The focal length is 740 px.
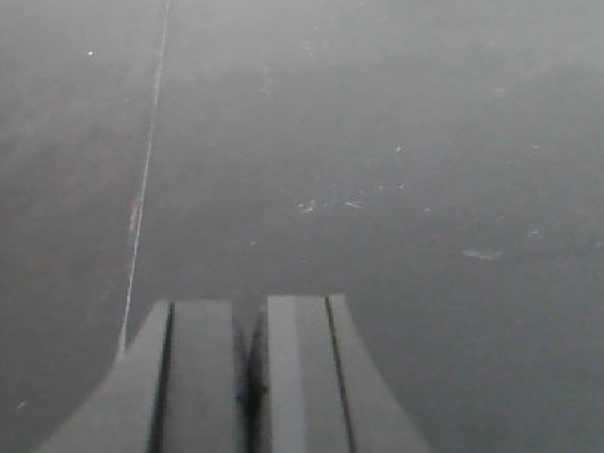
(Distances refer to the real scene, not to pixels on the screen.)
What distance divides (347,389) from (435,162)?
0.273m

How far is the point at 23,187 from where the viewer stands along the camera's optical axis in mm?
368

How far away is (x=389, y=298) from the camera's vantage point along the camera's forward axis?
290 millimetres

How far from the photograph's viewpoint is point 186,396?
9.2cm

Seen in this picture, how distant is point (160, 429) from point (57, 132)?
352mm

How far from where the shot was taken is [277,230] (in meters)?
0.326

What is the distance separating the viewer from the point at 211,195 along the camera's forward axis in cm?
35.0

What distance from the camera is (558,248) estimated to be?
305mm

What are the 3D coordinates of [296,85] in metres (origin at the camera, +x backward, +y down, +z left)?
(-0.418, -0.081, 0.003)

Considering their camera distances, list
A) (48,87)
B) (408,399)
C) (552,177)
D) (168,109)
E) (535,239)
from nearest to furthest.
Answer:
(408,399), (535,239), (552,177), (168,109), (48,87)

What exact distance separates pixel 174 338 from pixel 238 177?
0.259m

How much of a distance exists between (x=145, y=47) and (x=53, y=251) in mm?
196

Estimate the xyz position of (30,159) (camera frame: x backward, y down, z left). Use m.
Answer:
(-0.390, -0.036, 0.147)

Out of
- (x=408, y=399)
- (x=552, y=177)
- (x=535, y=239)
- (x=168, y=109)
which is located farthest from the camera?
(x=168, y=109)

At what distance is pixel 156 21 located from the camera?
50.0cm

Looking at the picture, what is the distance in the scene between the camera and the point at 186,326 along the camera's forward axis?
105 millimetres

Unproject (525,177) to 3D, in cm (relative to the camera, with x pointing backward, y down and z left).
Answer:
(-33.9, -2.3, -10.0)

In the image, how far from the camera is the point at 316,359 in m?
0.097

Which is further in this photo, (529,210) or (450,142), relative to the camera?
(450,142)

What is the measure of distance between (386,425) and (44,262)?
26.7 cm

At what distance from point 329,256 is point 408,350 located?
0.190ft

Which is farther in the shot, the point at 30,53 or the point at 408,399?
the point at 30,53

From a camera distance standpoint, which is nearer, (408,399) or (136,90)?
(408,399)
